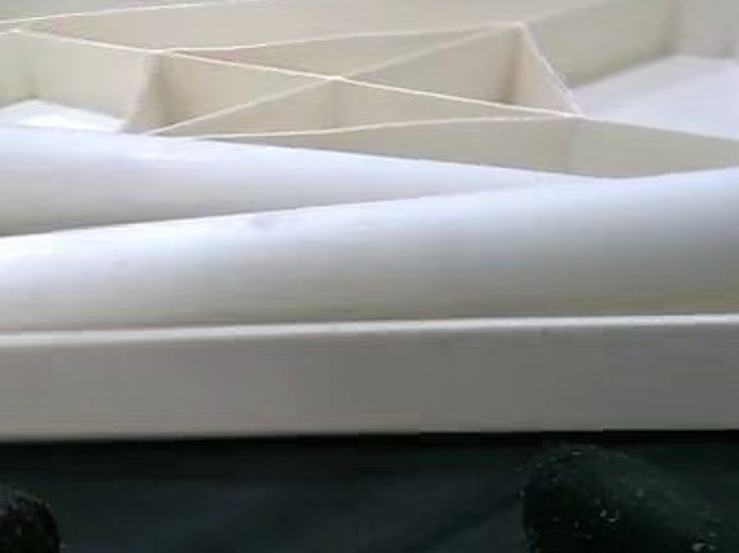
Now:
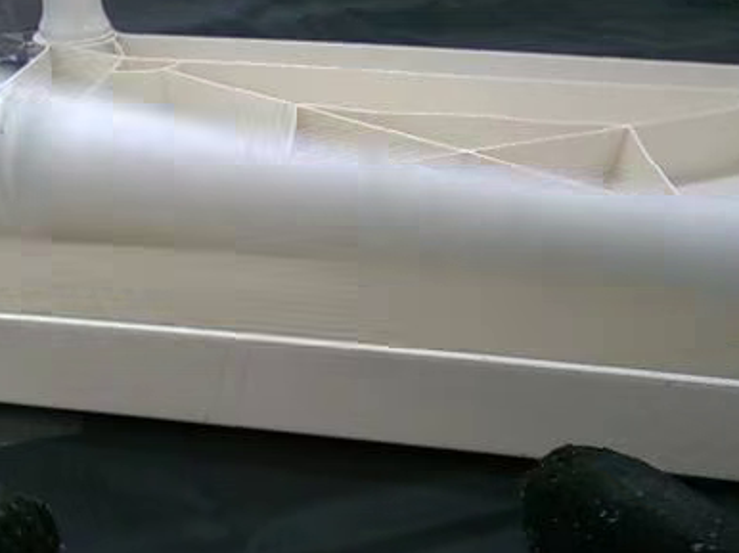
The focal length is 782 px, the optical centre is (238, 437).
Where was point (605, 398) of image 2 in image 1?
[481, 356]
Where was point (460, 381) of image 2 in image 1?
[309, 358]
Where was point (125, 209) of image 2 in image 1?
out of view
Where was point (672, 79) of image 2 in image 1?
out of view
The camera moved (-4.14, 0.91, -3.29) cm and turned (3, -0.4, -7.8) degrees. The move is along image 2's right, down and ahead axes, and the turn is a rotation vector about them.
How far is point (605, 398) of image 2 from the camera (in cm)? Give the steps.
In image 1: (481, 356)
Lens distortion: small
Corrected for the turn = (481, 356) rotated by (-3, 0.4, 7.8) degrees = (492, 431)
Parallax in x = 492 - 605 = -113 px
Pixels from centre = 492 - 238 = 254 px
Depth = (focal length × move right - pixels from centre × move ahead) / parallax = (782 × (-4.14) - 254 × (-3.29)) / (-113) = (-3237.48 - (-835.66)) / (-113) = -2401.82 / (-113) = 21.3 cm
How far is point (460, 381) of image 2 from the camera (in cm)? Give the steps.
In image 1: (309, 358)
Lens distortion: small
Corrected for the turn = (309, 358) rotated by (-3, 0.4, 7.8) degrees = (321, 410)
Parallax in x = 321 - 460 = -139 px
Pixels from centre = 321 - 238 = 83 px
Depth = (focal length × move right - pixels from centre × move ahead) / parallax = (782 × (-4.14) - 83 × (-3.29)) / (-139) = (-3237.48 - (-273.07)) / (-139) = -2964.41 / (-139) = 21.3 cm
